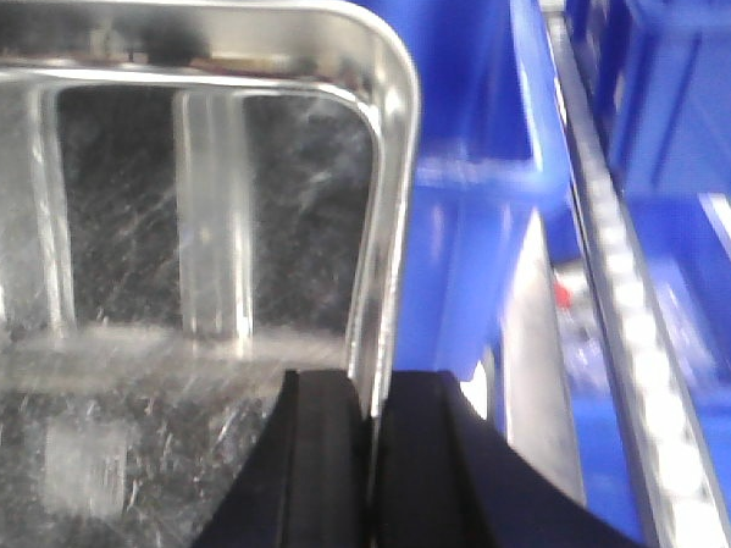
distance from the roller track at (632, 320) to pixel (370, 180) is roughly 0.28 m
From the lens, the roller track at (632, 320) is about 0.43 m away.
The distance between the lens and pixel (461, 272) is 0.30 m.
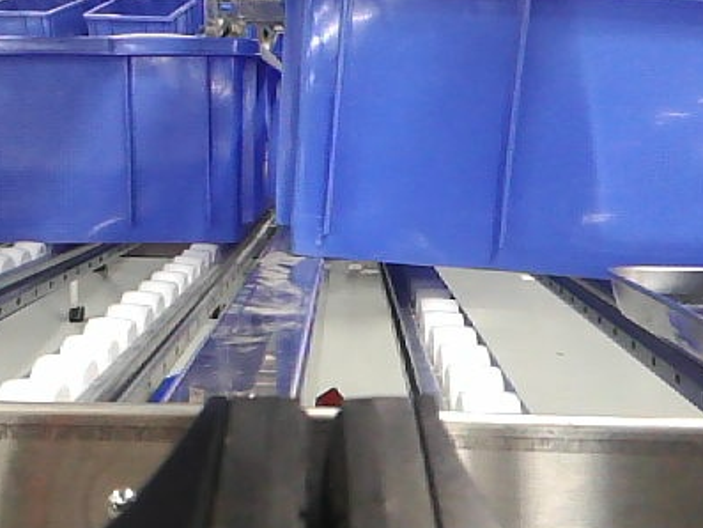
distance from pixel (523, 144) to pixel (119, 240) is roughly 0.37 m
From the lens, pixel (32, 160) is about 0.70 m away.
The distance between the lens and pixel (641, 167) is 0.52 m.
